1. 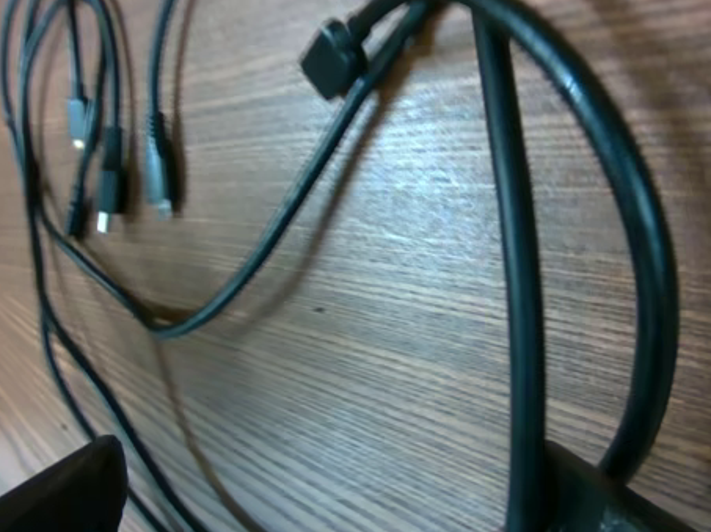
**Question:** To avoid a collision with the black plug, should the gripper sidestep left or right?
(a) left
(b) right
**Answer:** (b)

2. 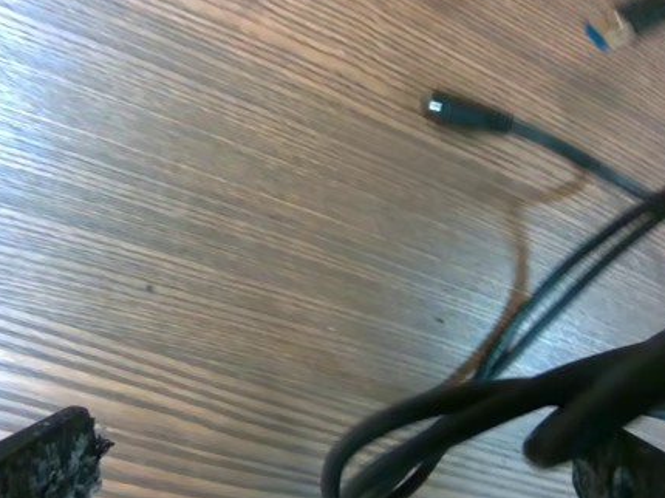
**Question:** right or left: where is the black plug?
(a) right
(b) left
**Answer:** (a)

